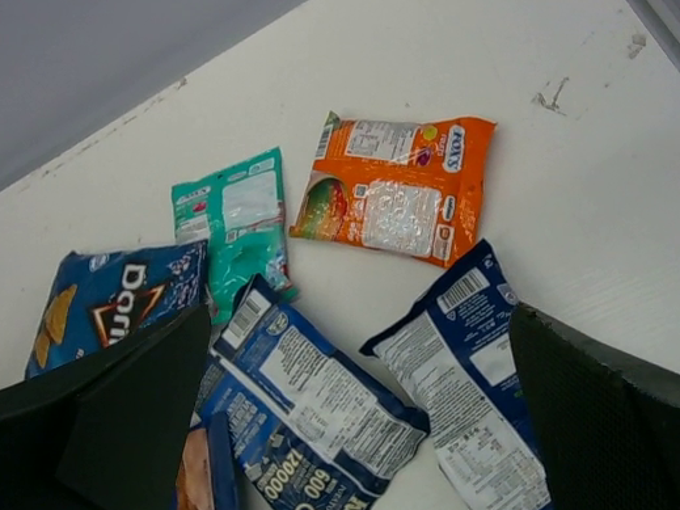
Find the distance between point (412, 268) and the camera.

44.2 centimeters

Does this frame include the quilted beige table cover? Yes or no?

no

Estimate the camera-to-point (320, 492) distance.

41.0 centimeters

